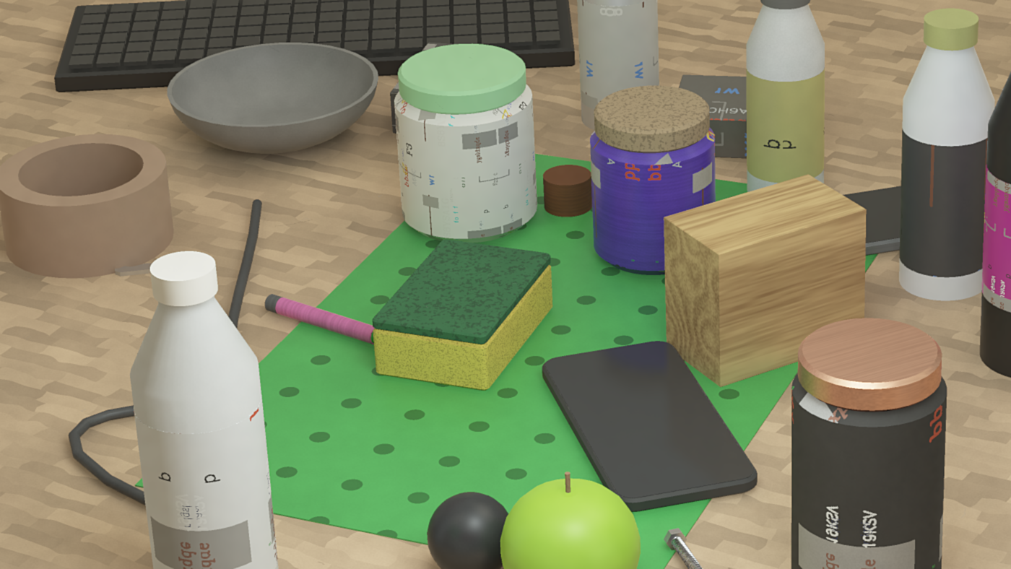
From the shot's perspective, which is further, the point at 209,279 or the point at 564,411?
the point at 564,411

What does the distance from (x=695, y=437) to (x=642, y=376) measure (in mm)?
72

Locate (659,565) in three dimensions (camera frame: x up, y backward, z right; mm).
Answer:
(-138, -1371, 75)

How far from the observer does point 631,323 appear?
1594 mm

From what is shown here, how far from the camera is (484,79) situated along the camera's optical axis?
1661 mm

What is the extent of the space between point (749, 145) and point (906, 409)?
0.48 metres

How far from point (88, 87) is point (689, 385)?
599 millimetres

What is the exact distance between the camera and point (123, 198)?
1.67 metres

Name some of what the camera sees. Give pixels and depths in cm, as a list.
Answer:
- bottle [201,427]: 129.4 cm

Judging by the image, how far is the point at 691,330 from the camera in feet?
5.04

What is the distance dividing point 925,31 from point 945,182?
0.282 ft

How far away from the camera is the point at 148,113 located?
74.47 inches

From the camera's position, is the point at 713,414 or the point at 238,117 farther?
the point at 238,117

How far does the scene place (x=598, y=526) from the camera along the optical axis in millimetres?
1305

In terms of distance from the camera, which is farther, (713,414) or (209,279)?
(713,414)

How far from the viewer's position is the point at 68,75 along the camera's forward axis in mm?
1924

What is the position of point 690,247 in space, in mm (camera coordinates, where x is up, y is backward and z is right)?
(20, -1512, 100)

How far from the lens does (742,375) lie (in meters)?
1.53
